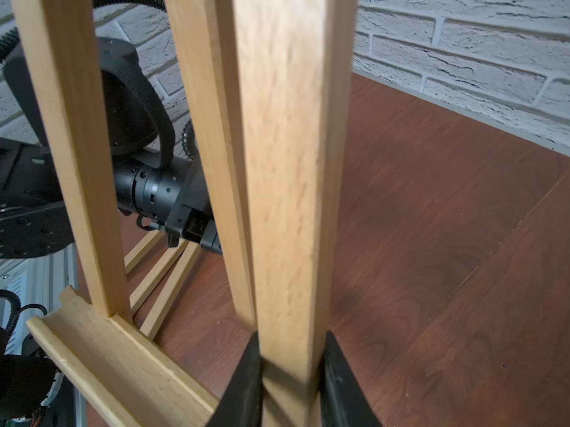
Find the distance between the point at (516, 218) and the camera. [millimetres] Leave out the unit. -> 295
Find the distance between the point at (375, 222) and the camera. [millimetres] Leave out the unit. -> 346
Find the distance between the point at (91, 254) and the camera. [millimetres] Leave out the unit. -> 155
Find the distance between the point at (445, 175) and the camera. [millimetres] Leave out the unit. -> 354
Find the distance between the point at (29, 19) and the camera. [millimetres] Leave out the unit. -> 89
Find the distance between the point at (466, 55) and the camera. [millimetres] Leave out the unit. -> 399
